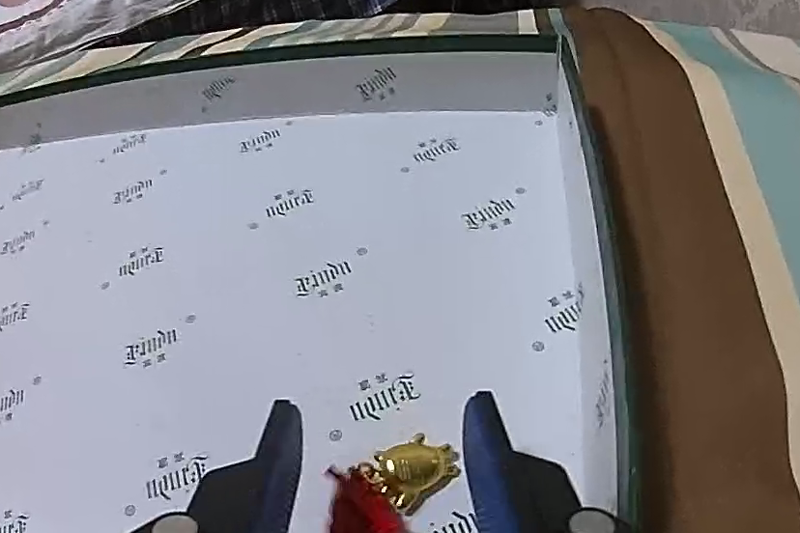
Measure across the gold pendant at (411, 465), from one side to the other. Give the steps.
True size ≈ 1.4 cm
Opposite edges: (395, 446), (434, 492)
Apparent size = √((434 − 395)² + (492 − 446)²) = 60 px
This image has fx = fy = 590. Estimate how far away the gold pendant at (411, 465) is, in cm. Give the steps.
Distance = focal length × true size ÷ apparent size = 590 × 1.4 ÷ 60 = 13.8 cm
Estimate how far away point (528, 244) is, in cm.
18.2
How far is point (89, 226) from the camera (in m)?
0.224
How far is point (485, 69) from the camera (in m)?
0.223
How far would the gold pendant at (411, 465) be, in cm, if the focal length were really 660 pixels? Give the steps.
Distance = focal length × true size ÷ apparent size = 660 × 1.4 ÷ 60 = 15.4 cm
